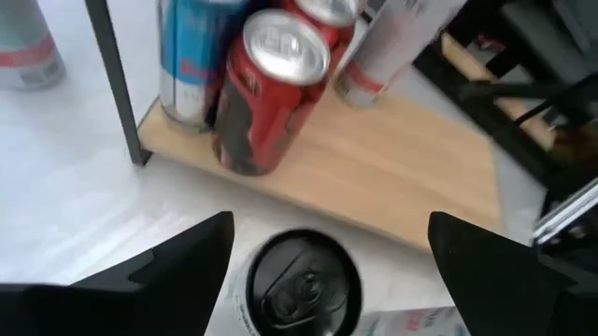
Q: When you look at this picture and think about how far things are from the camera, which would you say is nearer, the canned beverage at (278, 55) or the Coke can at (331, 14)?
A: The canned beverage.
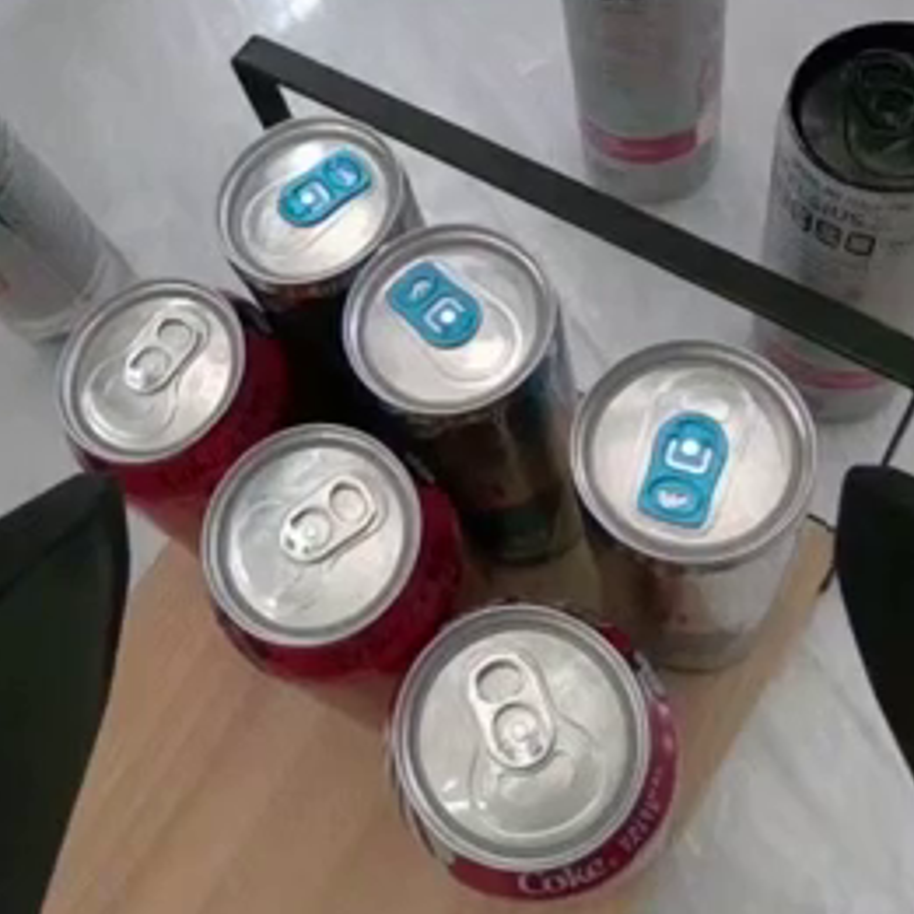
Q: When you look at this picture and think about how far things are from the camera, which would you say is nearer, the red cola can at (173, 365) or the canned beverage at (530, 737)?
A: The canned beverage.
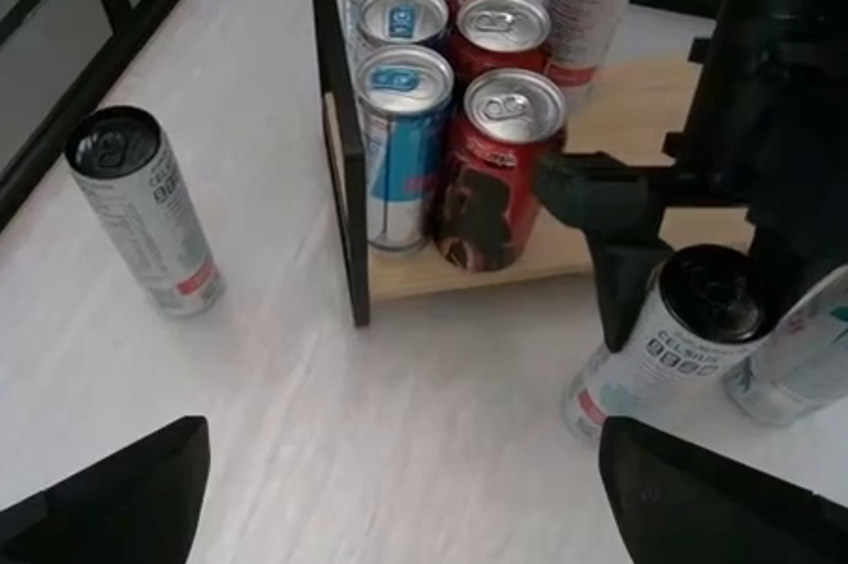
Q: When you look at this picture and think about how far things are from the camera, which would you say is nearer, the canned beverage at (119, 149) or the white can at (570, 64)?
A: The canned beverage.
